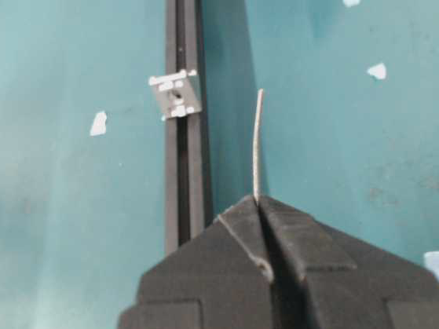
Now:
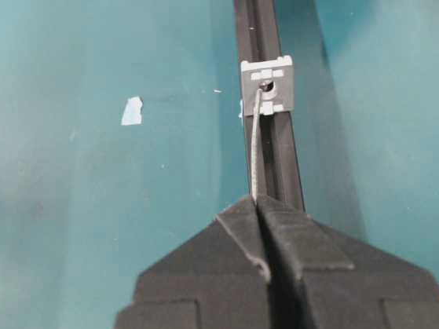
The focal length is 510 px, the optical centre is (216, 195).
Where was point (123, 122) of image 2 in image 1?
[92, 133]
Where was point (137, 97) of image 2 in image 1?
[103, 112]
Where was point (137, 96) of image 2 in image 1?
[103, 110]
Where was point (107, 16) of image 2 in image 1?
[83, 48]
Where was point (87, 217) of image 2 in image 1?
[62, 210]
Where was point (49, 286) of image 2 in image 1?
[32, 264]
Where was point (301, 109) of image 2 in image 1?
[229, 109]
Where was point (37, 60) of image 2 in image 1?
[28, 89]
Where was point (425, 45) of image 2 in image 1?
[334, 46]
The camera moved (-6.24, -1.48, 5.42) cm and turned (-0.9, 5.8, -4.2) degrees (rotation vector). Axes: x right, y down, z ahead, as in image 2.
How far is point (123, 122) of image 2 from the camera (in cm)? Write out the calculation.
Same point in image 1: (92, 133)
Lens distortion: small
Without the rotation = (92, 133) rotated by (0.9, -5.8, 4.2) degrees = (41, 112)
Parallax in x = 41 − 123 = -82 px
Pixels from centre = 41 − 216 = -175 px
Depth = (focal length × move right − pixels from centre × move ahead) / parallax = (510 × (-6.24) − (-175) × 5.42) / (-82) = (-3182.4 − (-948.5)) / (-82) = -2233.9 / (-82) = 27.2 cm
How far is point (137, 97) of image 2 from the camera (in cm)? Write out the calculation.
Same point in image 1: (103, 112)
Lens distortion: small
Without the rotation = (103, 112) rotated by (0.9, -5.8, 4.2) degrees = (54, 91)
Parallax in x = 54 − 137 = -83 px
Pixels from centre = 54 − 216 = -162 px
Depth = (focal length × move right − pixels from centre × move ahead) / parallax = (510 × (-6.24) − (-162) × 5.42) / (-83) = (-3182.4 − (-878.04)) / (-83) = -2304.36 / (-83) = 27.8 cm
